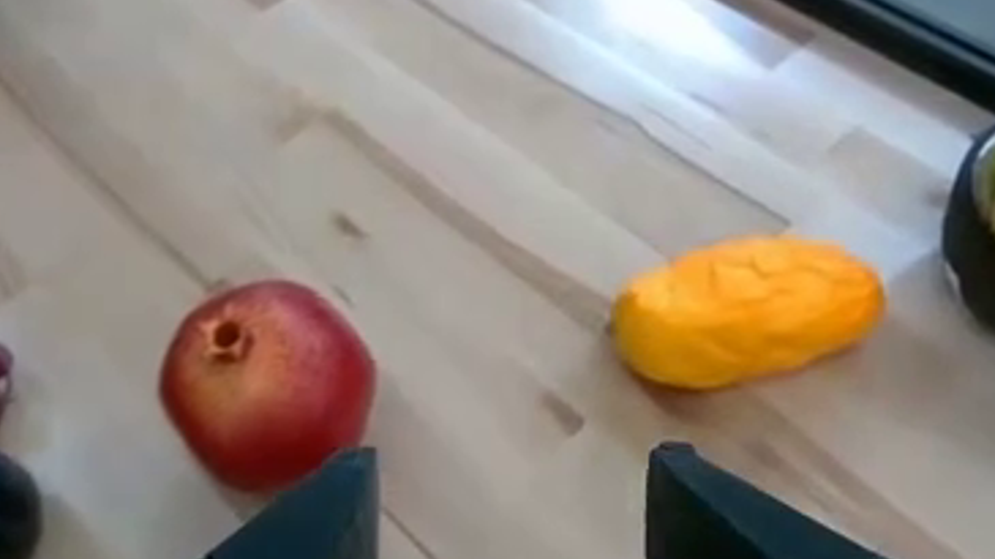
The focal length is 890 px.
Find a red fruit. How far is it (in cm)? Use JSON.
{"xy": [268, 364], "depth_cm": 31.0}
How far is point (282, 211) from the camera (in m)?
0.453
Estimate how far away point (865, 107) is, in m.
0.461
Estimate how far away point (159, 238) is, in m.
0.450
